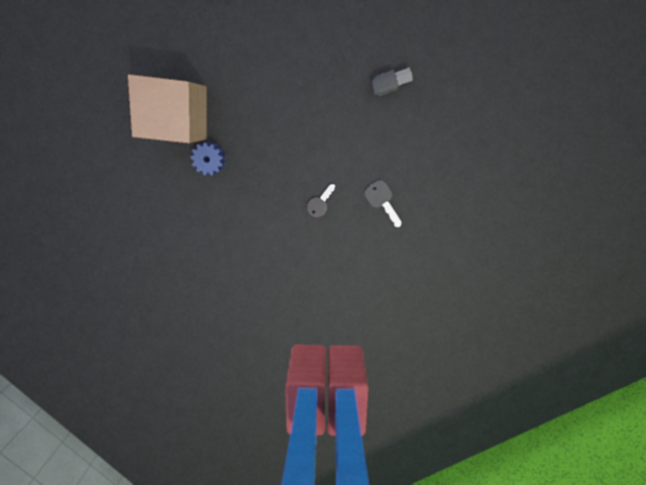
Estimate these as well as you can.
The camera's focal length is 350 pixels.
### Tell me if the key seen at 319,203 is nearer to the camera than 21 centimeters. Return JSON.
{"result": false}

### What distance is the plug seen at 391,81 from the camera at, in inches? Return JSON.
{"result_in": 13.4}

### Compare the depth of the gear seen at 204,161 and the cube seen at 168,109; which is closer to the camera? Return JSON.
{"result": "cube"}

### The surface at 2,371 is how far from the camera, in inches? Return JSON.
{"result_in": 18.4}

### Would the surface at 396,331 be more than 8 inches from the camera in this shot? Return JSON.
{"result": true}

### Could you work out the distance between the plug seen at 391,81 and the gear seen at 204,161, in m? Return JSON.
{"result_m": 0.202}

